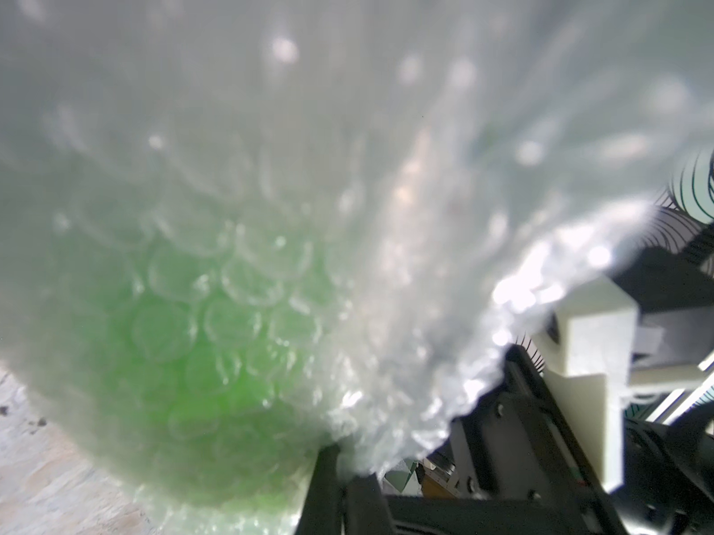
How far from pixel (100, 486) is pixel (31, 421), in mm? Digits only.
48
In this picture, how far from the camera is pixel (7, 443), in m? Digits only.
0.086
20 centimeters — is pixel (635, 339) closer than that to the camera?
Yes.
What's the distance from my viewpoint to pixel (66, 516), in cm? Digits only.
10.9
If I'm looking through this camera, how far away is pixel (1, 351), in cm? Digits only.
7.7
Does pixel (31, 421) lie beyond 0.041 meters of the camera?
Yes.
